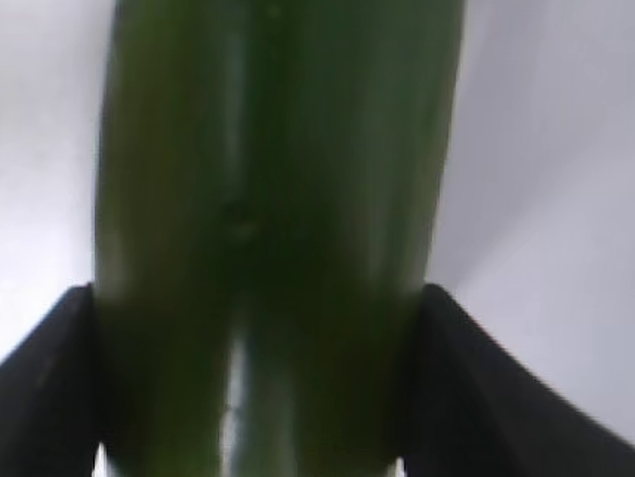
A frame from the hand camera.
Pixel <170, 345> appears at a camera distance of 0.097 m.
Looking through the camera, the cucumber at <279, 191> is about 0.088 m away.
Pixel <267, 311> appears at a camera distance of 0.093 m.
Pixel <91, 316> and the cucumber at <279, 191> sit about 0.042 m from each other.
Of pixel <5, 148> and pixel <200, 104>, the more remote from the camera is pixel <5, 148>.
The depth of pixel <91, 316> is 0.111 m.
